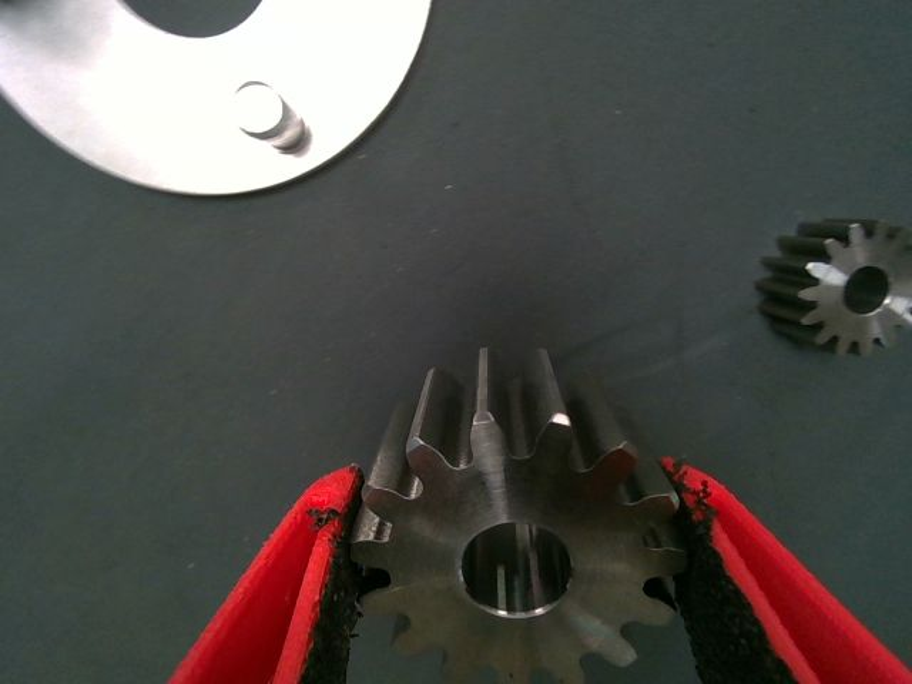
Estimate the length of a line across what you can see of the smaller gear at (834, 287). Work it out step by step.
True span ≈ 4.3 cm
Opposite edges: (834, 220), (834, 348)
Apparent span = 348 - 220 = 128 px
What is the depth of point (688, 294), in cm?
19.1
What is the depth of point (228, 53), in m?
0.157
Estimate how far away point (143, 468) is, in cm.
19.2
